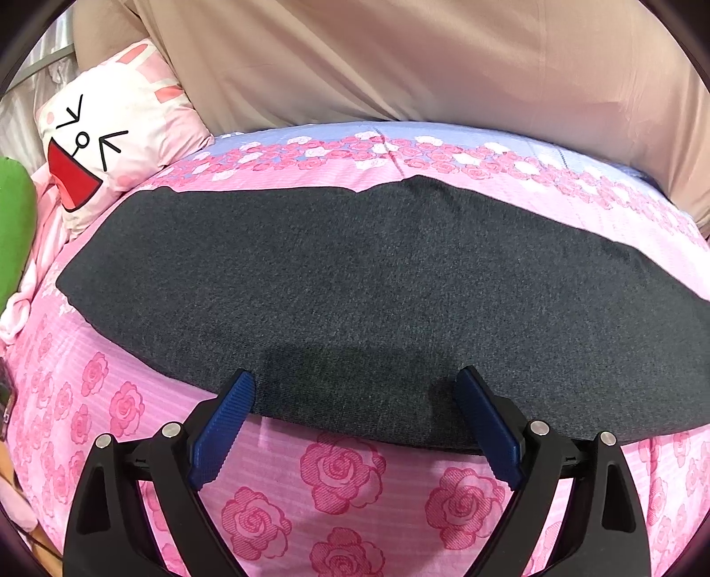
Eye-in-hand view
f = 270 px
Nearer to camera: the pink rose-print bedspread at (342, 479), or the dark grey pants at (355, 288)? the pink rose-print bedspread
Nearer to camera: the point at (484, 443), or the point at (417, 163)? the point at (484, 443)
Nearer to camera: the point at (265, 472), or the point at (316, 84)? the point at (265, 472)
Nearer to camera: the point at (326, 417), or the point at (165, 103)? the point at (326, 417)
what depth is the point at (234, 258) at roughly 172 mm
